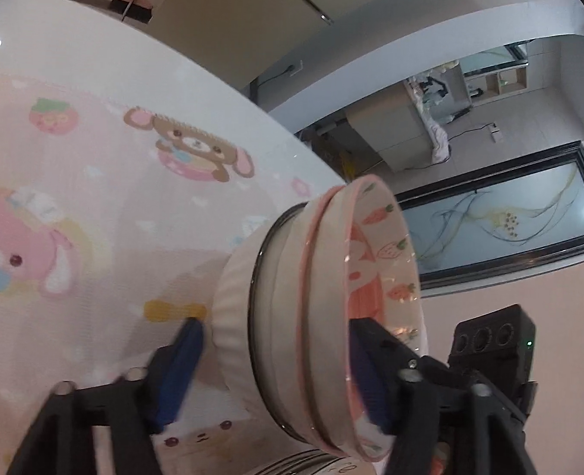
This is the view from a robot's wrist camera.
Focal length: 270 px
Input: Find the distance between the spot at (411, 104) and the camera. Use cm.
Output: The distance between the lens and the spot at (411, 104) is 115.2 cm.
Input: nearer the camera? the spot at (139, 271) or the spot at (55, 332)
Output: Between the spot at (139, 271) and the spot at (55, 332), the lens is nearest to the spot at (55, 332).
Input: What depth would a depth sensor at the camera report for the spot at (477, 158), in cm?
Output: Looking through the camera, the spot at (477, 158) is about 157.4 cm away.
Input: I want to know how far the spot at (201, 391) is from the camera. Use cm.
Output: The spot at (201, 391) is at a depth of 11.8 cm.
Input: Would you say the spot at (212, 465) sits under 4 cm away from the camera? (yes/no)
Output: No
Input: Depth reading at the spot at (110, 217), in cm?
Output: In camera coordinates, the spot at (110, 217) has a depth of 10.7 cm.
